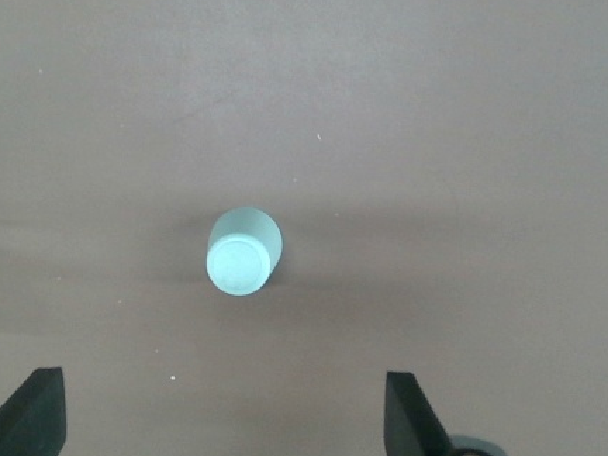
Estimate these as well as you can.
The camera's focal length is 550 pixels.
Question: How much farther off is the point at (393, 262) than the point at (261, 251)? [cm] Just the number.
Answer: 9.2

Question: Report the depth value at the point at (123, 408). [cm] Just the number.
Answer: 59.4

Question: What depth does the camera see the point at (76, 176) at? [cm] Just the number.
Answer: 54.1

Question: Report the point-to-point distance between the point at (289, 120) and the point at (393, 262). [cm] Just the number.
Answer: 17.9

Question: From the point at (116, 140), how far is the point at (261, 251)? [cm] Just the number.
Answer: 19.6

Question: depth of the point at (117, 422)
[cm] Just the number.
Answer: 59.7

